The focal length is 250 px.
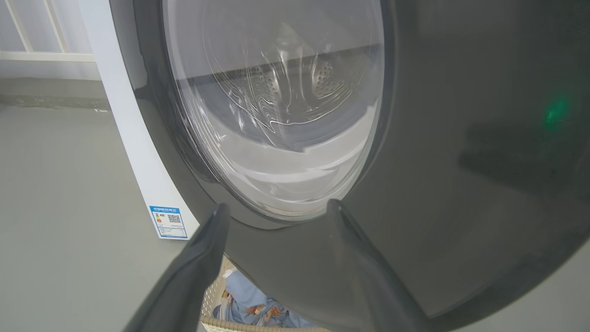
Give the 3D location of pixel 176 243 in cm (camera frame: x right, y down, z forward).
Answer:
(-28.0, 18.4, 56.9)

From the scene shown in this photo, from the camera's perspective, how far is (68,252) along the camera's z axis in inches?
20.15

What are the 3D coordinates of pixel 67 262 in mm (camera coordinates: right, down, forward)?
(-489, 208, 494)

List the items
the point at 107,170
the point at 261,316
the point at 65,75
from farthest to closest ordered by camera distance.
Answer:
the point at 65,75
the point at 107,170
the point at 261,316

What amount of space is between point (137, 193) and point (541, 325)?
1011 millimetres

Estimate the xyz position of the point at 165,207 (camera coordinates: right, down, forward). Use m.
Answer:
(-0.271, 0.087, 0.505)

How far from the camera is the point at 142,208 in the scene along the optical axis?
636mm

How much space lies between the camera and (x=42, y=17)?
2.724 feet

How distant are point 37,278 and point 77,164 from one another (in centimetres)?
40.8

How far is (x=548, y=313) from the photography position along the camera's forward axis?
0.530m

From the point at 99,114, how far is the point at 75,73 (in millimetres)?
230

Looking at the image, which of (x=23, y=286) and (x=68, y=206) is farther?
(x=68, y=206)

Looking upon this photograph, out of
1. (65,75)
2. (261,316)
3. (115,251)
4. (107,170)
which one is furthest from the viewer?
(65,75)

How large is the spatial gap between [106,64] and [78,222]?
1.499 ft

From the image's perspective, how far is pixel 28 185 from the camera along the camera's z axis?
2.117 ft

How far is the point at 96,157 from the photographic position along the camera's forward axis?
78.1 centimetres

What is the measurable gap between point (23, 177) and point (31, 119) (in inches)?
16.11

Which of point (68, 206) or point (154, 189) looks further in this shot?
point (68, 206)

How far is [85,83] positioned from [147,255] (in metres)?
0.989

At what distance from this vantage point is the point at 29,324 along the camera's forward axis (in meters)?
0.392

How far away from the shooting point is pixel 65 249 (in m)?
0.516

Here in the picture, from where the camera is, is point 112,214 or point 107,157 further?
point 107,157

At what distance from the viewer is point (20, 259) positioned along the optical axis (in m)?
0.478
